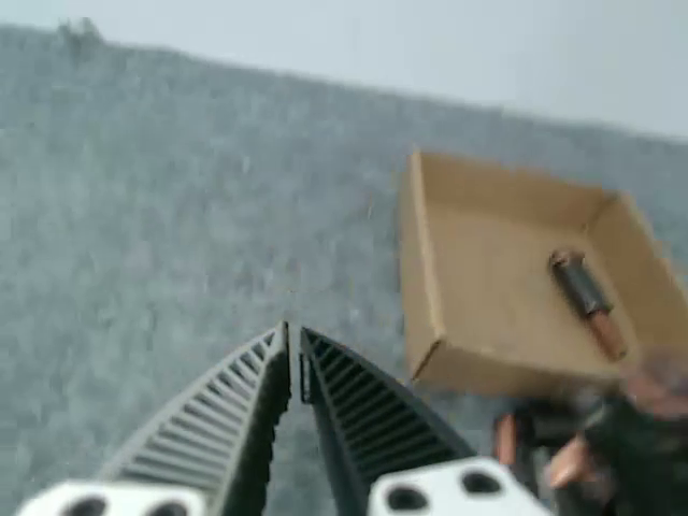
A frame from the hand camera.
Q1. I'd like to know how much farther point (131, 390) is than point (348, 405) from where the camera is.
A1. approx. 12.2 cm

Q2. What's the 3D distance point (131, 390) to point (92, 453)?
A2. approx. 2.9 cm

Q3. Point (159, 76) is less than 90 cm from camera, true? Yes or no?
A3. yes

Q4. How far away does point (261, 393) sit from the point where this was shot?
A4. approx. 10.0 cm

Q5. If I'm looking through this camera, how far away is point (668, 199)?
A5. approx. 43.2 cm

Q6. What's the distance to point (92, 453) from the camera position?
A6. approx. 19.9 cm

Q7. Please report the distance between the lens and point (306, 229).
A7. approx. 30.9 cm

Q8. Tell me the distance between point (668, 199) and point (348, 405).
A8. approx. 45.0 cm

